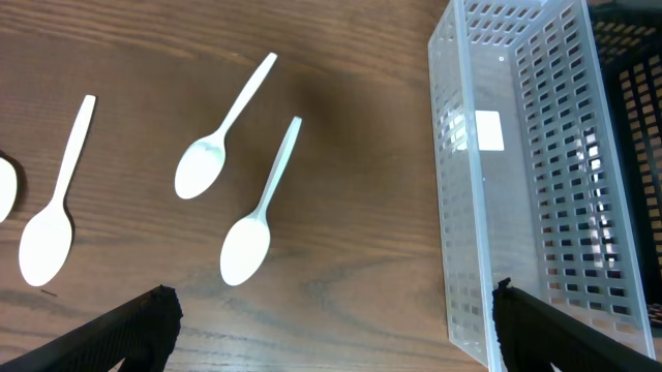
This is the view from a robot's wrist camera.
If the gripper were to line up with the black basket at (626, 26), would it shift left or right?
Right.
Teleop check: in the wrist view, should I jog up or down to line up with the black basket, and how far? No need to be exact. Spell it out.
Up seven centimetres.
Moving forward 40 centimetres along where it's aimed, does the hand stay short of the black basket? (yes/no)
No.
